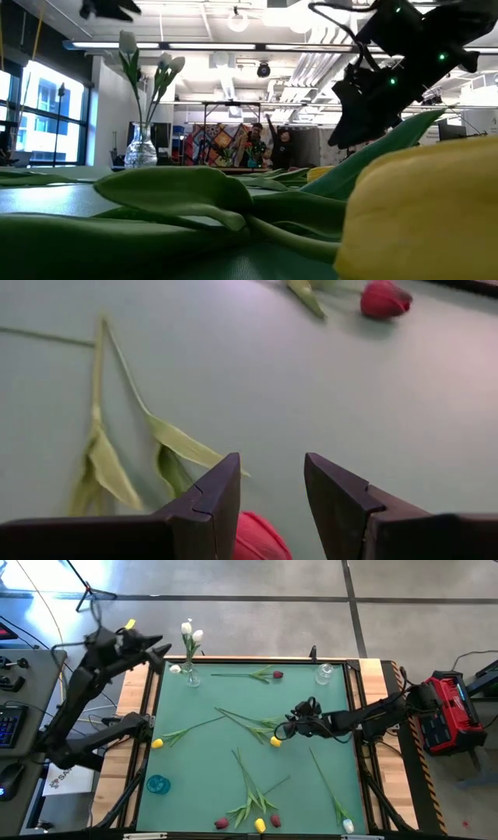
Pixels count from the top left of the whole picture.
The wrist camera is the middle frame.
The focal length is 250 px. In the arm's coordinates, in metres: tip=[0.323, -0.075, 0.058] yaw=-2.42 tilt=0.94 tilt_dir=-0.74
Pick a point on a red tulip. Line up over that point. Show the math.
Red tulip: pixel (256, 535)
Spot straight below the gripper: (284, 502)
Offset right in the picture: about -0.016 m
Offset up in the picture: about -0.021 m
Picture right, in the arm's axes = (cos(yaw), sin(yaw)) = (cos(-2.42), sin(-2.42)) = (-0.751, -0.661)
Picture up, in the arm's axes = (-sin(yaw), cos(yaw)) = (0.661, -0.751)
Move = offset right * picture right + offset up * picture up = -0.016 * (-0.751, -0.661) + (-0.021) * (0.661, -0.751) = (-0.002, 0.026) m
Target = tip + move = (0.323, -0.075) + (-0.002, 0.026) = (0.321, -0.049) m
Length of the move = sqrt((-0.002)^2 + 0.026^2) = 0.026 m
Lined up already (within 0.02 m)? 0.026 >= 0.02, so no
